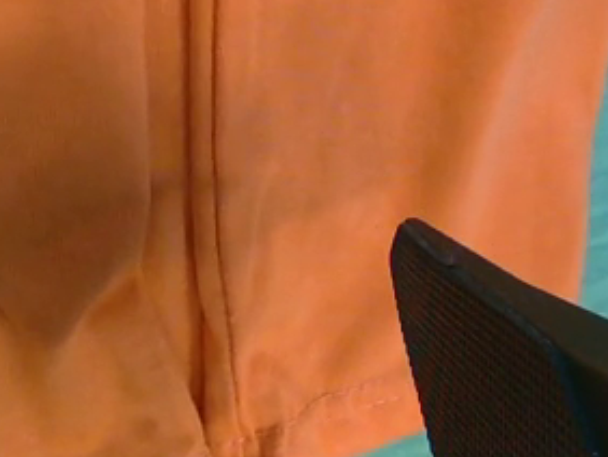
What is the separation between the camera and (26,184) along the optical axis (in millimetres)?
148

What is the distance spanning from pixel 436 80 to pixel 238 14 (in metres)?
0.05

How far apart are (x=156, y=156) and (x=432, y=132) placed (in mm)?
66

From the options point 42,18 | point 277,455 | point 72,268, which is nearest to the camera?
point 42,18

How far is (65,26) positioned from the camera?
5.50 inches

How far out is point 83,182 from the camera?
0.500ft

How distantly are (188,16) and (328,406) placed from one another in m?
0.10

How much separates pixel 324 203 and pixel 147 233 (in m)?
0.04

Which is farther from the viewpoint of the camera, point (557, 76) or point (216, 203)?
point (557, 76)

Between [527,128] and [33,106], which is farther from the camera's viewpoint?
[527,128]

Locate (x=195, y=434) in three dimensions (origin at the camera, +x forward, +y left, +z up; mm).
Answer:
(194, 25, -46)

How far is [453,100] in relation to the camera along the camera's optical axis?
0.19 meters

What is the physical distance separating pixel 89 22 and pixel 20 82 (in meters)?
0.02

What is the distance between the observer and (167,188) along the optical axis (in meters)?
0.17

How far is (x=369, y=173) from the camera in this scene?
192mm

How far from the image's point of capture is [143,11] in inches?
5.82

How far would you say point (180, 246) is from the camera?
0.580 ft

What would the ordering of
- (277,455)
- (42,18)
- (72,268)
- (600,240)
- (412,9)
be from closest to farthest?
(42,18) < (72,268) < (412,9) < (277,455) < (600,240)

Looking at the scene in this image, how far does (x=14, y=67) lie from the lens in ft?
0.45

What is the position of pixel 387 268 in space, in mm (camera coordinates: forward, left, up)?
(207, -19, -9)

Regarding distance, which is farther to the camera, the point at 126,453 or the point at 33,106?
the point at 126,453

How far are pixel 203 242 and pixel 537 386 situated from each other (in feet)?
0.30

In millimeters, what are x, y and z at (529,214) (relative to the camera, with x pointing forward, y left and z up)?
(227, -57, 4)
